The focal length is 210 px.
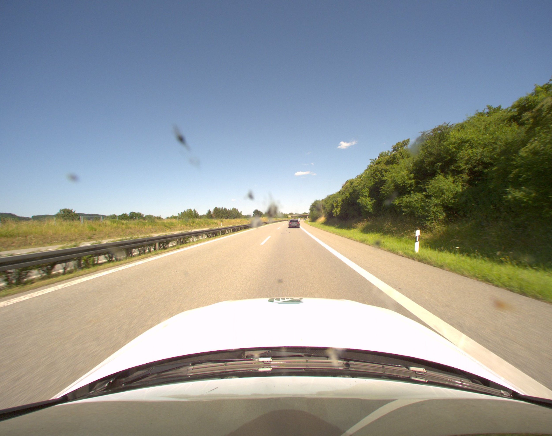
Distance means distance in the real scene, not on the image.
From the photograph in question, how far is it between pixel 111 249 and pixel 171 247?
4.97 metres

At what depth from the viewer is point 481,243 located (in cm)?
885

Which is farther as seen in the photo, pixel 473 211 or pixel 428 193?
pixel 428 193

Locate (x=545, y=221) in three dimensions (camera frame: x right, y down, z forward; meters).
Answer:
(8.42, 0.10, 6.37)

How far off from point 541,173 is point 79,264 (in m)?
15.1

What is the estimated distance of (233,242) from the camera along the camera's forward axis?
13450 mm

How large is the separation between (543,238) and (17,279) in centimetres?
1520

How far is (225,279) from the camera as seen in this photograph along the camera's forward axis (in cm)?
537

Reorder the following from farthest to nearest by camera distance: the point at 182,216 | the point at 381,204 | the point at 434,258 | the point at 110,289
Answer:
the point at 182,216 > the point at 381,204 > the point at 434,258 > the point at 110,289

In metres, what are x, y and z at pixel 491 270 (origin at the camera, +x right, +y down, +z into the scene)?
(5.29, 1.28, 5.07)

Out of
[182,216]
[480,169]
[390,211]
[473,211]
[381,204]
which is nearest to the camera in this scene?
[473,211]

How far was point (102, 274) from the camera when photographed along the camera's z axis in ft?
20.0

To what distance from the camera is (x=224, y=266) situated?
22.5ft

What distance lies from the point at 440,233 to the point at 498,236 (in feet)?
11.1

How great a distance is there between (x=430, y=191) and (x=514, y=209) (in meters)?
4.12

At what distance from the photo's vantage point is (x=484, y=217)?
996 centimetres

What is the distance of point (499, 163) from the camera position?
29.9 feet

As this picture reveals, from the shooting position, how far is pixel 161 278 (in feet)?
18.1

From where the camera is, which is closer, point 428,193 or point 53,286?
point 53,286

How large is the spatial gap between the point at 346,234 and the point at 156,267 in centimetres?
1405

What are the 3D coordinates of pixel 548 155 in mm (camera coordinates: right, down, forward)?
(8358, -1883, 6254)

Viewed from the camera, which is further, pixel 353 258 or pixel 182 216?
pixel 182 216

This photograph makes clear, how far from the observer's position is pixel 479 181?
1231 centimetres
